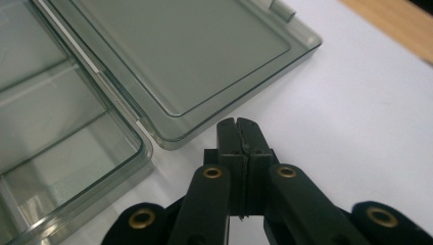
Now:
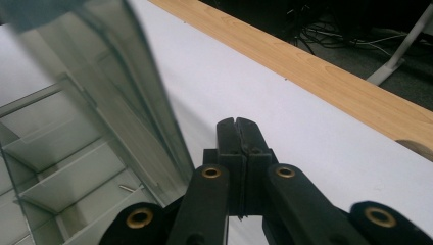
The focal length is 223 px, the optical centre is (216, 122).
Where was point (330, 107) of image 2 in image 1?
[336, 16]
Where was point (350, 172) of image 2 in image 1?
[351, 87]
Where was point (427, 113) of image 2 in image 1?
out of view
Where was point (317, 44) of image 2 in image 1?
out of view
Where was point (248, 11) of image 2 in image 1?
out of view
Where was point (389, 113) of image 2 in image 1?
[398, 33]
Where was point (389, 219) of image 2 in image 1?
on the gripper
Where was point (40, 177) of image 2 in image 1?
out of view
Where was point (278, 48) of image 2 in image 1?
out of view
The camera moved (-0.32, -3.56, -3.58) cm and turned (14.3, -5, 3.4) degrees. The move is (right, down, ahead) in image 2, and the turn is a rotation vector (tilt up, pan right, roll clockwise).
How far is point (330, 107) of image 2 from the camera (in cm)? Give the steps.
Same point in image 1: (336, 16)
Lens distortion: small
With the camera's turn undone = (336, 16) rotated by (-14.3, 5, -3.4) degrees = (346, 68)
Shift in y = 68 − 107 = -39 px
Pixels from centre = 68 − 122 = -54 px
Depth = (focal length × move down − pixels from centre × move ahead) ÷ shift = (223 × (-3.56) − (-54) × (-3.58)) ÷ (-39) = (-793.88 − 193.32) ÷ (-39) = -987.2 ÷ (-39) = 25.3 cm
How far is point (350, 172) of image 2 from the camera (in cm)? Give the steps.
Same point in image 1: (351, 87)
Lens distortion: small
With the camera's turn undone = (351, 87) rotated by (-14.3, 5, -3.4) degrees = (376, 134)
Shift in y = 134 − 172 = -38 px
Pixels from centre = 134 − 122 = 12 px
Depth = (focal length × move down − pixels from centre × move ahead) ÷ shift = (223 × (-3.56) − 12 × (-3.58)) ÷ (-38) = (-793.88 − (-42.96)) ÷ (-38) = -750.92 ÷ (-38) = 19.8 cm
